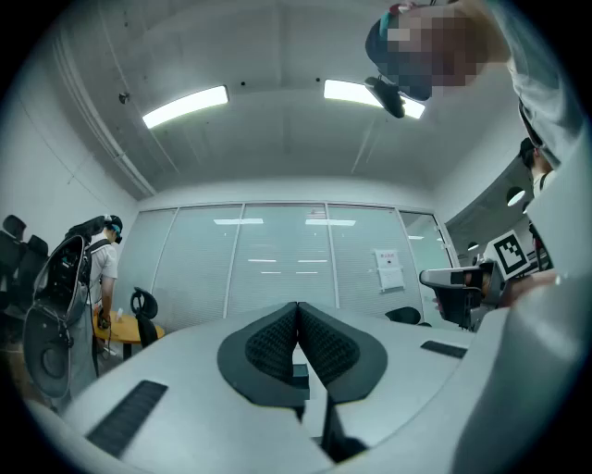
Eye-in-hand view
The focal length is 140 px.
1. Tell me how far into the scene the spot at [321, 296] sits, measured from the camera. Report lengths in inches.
~57.0 inches
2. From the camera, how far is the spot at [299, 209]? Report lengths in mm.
~1981 millimeters
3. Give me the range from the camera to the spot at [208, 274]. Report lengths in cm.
~149.5 centimeters
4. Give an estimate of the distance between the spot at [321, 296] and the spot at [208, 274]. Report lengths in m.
~1.349 meters
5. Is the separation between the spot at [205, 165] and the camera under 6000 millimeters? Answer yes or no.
Yes
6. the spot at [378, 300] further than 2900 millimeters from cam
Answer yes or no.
No
